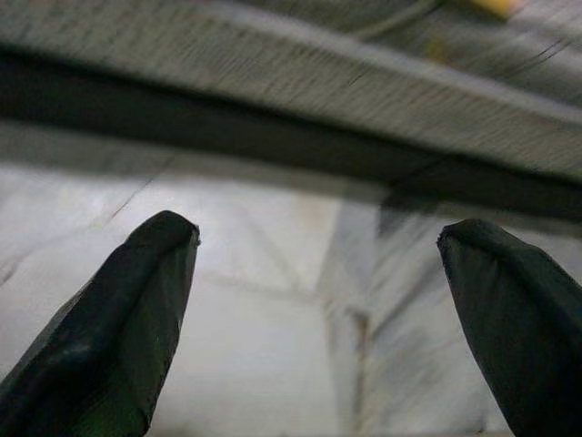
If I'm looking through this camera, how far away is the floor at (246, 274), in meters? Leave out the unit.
0.630
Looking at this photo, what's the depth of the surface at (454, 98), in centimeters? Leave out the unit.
43.4
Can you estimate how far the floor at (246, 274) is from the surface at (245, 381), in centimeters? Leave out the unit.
17.3
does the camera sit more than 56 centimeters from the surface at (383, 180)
yes
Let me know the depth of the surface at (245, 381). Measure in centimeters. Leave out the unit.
60.5
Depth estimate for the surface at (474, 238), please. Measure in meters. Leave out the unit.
0.086
